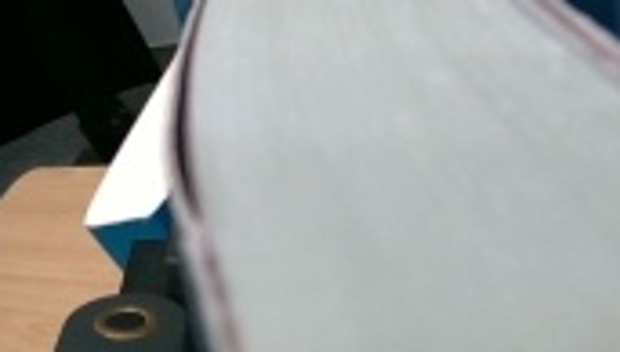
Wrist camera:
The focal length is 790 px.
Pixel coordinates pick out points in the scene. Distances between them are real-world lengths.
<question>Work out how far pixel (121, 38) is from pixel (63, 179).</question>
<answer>3.6 feet</answer>
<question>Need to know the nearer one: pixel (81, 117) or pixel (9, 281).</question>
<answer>Pixel (9, 281)</answer>
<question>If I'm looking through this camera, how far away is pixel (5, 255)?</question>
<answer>2.3 feet</answer>
